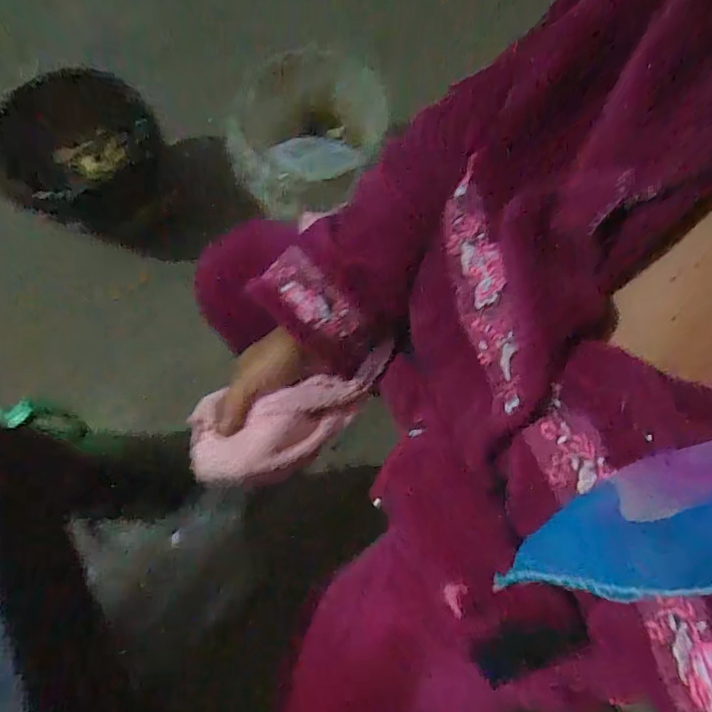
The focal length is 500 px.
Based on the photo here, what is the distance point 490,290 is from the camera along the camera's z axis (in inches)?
11.25

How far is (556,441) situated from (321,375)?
23.8 cm

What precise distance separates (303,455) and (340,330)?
0.116m

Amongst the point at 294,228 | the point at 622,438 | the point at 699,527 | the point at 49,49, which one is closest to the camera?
the point at 699,527

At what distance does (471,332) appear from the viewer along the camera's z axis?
0.960ft

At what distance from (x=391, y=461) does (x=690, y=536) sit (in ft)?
1.025

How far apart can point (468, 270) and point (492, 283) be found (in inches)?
0.81

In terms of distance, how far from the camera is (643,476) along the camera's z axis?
0.475 feet

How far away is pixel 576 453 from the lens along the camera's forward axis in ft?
0.757

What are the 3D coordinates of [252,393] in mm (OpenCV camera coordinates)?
(-88, 31, 423)

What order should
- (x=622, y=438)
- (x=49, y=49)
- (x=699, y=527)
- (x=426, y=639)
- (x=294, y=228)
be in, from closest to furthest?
(x=699, y=527) → (x=622, y=438) → (x=49, y=49) → (x=426, y=639) → (x=294, y=228)

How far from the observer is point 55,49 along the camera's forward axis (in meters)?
0.330

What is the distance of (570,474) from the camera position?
0.764 feet

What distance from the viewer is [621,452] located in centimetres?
21.5

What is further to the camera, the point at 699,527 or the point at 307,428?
the point at 307,428

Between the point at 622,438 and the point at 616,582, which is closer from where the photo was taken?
the point at 616,582

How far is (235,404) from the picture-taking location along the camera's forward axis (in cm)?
42.4

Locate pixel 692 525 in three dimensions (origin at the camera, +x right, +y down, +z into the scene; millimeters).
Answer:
(88, 45, 132)

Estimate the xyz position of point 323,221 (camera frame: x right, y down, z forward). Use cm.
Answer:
(-3.2, -12.9, 47.8)

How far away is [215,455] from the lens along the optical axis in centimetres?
42.6

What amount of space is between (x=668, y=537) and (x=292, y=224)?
18.41 inches

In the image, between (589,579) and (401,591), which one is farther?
(401,591)

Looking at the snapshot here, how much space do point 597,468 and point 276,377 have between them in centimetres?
27.1
